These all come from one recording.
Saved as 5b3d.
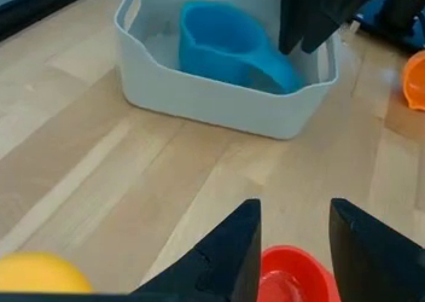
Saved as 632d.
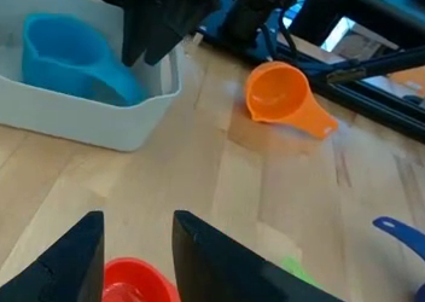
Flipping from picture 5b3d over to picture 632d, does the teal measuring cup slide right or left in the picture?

Left

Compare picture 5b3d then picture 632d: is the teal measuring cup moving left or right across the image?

Left

